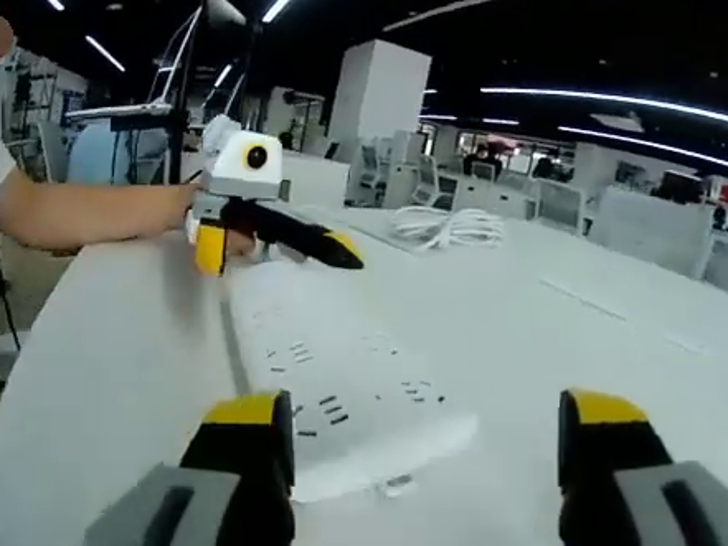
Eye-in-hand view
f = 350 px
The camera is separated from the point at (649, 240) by 0.91 m.
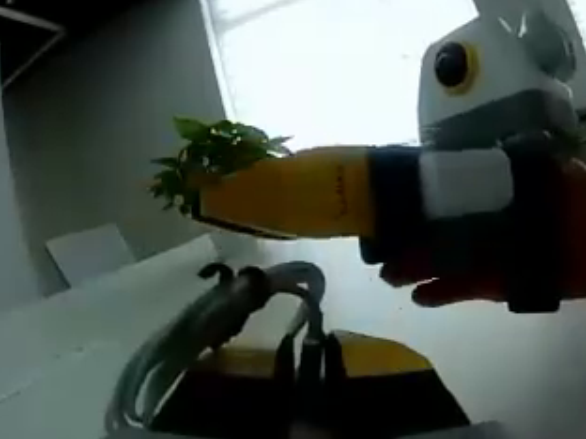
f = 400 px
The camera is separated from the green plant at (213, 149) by 0.99 m.
